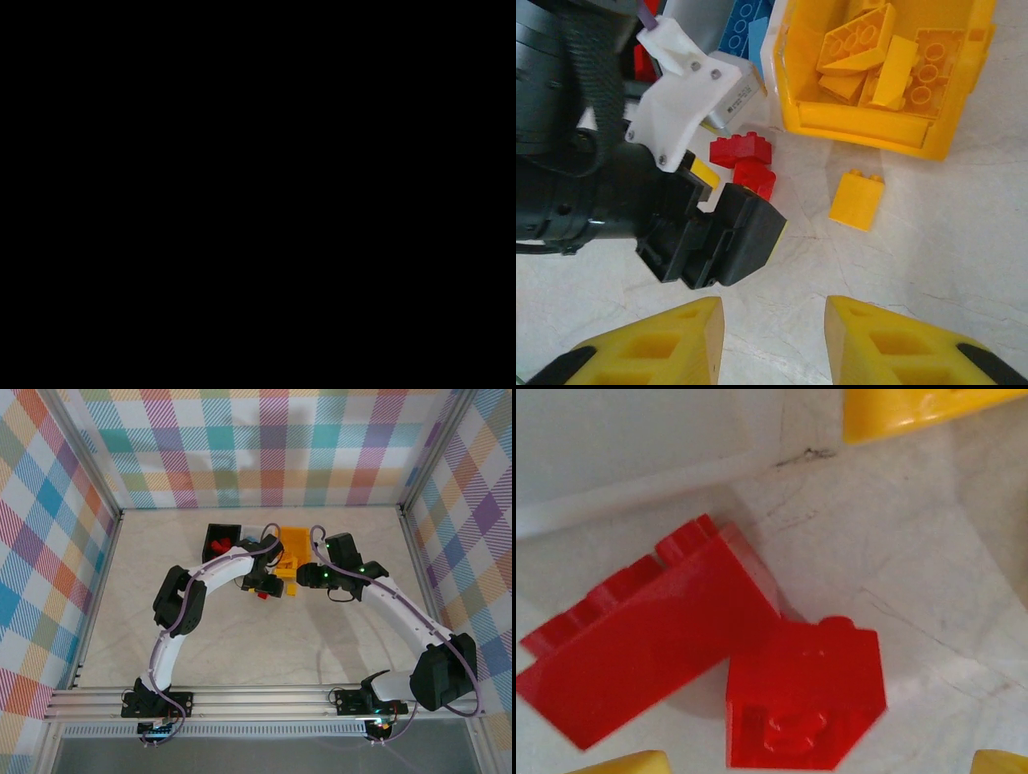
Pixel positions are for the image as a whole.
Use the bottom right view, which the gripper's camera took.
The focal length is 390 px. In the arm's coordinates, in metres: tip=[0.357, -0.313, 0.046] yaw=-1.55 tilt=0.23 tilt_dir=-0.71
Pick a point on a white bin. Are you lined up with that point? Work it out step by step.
White bin: at (636, 446)
Spot straight below the gripper: (815, 752)
Offset right in the picture ≈ -0.028 m
Offset up in the picture ≈ 0.069 m
Picture right, in the arm's axes = (cos(yaw), sin(yaw)) = (cos(-1.55), sin(-1.55)) = (0.021, -1.000)
Picture up, in the arm's axes = (-sin(yaw), cos(yaw)) = (1.000, 0.021)
Move = offset right × picture right + offset up × picture up = -0.028 × (0.021, -1.000) + 0.069 × (1.000, 0.021) = (0.068, 0.029) m
New position = tip + move = (0.357, -0.313) + (0.068, 0.029) = (0.425, -0.284) m
Distance to move = √(0.068² + 0.029²) = 0.074 m
Lined up (within 0.02 m)? 0.074 ≥ 0.02, so no
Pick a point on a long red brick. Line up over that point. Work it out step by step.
Long red brick: at (645, 644)
Spot straight below the gripper: (815, 752)
Offset right in the picture ≈ -0.033 m
Offset up in the picture ≈ 0.037 m
Picture right, in the arm's axes = (cos(yaw), sin(yaw)) = (cos(-1.55), sin(-1.55)) = (0.021, -1.000)
Picture up, in the arm's axes = (-sin(yaw), cos(yaw)) = (1.000, 0.021)
Move = offset right × picture right + offset up × picture up = -0.033 × (0.021, -1.000) + 0.037 × (1.000, 0.021) = (0.036, 0.034) m
New position = tip + move = (0.357, -0.313) + (0.036, 0.034) = (0.393, -0.279) m
Distance to move = √(0.036² + 0.034²) = 0.050 m
Lined up to begin with (within 0.02 m)? 0.050 ≥ 0.02, so no
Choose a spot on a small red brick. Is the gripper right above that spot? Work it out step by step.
Small red brick: at (804, 702)
Spot straight below the gripper: (815, 752)
Offset right in the picture ≈ -0.004 m
Offset up in the picture ≈ 0.024 m
Picture right, in the arm's axes = (cos(yaw), sin(yaw)) = (cos(-1.55), sin(-1.55)) = (0.021, -1.000)
Picture up, in the arm's axes = (-sin(yaw), cos(yaw)) = (1.000, 0.021)
Move = offset right × picture right + offset up × picture up = -0.004 × (0.021, -1.000) + 0.024 × (1.000, 0.021) = (0.024, 0.005) m
New position = tip + move = (0.357, -0.313) + (0.024, 0.005) = (0.381, -0.308) m
Distance to move = √(0.024² + 0.005²) = 0.025 m
Lined up (within 0.02 m)? 0.025 ≥ 0.02, so no
